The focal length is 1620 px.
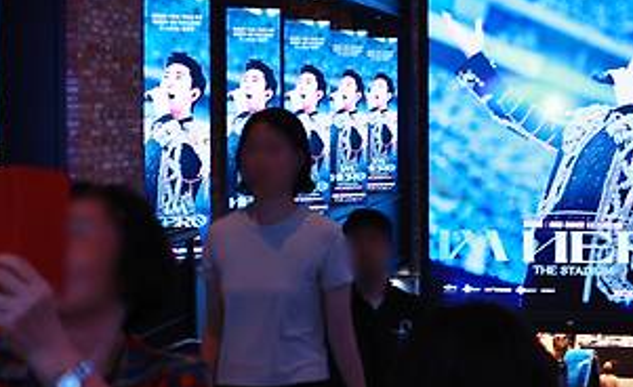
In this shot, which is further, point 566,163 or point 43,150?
point 566,163

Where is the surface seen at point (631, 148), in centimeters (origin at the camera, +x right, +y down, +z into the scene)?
(474, -68, 2439)

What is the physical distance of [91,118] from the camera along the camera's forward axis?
36.3ft

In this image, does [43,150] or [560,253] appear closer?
[43,150]

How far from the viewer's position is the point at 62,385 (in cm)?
187

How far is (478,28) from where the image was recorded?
24.8 m

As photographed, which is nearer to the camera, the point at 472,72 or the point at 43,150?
the point at 43,150

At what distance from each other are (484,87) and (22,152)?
581 inches

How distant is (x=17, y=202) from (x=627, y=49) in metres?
23.6

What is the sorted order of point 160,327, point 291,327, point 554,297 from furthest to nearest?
point 554,297
point 160,327
point 291,327

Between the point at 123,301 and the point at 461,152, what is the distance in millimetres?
22569

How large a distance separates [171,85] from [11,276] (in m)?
11.7

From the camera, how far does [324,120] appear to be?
798 inches

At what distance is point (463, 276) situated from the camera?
24.3 metres

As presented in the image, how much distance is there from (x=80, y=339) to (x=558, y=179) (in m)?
22.2

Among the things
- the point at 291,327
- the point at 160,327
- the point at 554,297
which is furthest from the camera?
the point at 554,297

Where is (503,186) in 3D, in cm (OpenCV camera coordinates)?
(281, -11, 2432)

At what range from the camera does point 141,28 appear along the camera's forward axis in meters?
12.2

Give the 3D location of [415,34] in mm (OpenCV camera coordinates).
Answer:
(1551, -2491, 25466)

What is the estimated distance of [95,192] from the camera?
2.12 metres

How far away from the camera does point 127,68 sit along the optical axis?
466 inches

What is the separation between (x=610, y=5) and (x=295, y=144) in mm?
21182

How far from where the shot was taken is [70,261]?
6.76 feet
